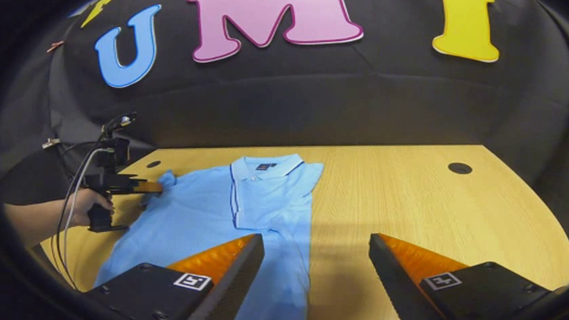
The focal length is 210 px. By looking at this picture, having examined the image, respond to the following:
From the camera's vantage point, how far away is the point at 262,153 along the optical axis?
0.576m

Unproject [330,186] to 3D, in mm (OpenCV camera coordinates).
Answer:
(86, 57, 379)

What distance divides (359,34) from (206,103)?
435mm

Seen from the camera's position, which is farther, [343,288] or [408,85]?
[408,85]

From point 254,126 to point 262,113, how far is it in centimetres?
5.6

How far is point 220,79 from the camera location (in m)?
0.456

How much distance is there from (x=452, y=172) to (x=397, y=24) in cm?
37.3

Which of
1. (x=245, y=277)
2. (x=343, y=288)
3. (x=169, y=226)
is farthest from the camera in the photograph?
(x=169, y=226)

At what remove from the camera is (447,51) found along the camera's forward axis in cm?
25.4

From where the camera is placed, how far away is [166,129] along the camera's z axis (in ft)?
2.121

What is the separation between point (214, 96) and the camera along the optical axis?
50.1cm

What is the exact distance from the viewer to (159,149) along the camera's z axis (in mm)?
762

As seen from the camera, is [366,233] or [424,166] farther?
[424,166]

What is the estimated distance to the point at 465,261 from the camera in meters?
0.140

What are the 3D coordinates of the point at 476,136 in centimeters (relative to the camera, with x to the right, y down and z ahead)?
(53.5, -8.4, 37.2)

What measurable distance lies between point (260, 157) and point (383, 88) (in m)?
0.370

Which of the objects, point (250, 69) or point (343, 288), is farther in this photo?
point (250, 69)

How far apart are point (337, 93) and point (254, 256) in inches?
16.35

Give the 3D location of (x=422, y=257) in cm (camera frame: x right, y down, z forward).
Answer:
(7.9, 6.6, 8.6)

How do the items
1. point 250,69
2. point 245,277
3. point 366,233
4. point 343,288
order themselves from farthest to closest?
point 250,69, point 366,233, point 343,288, point 245,277

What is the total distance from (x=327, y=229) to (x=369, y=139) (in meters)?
0.329

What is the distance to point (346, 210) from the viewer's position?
0.307 m

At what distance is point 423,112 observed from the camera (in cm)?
39.5
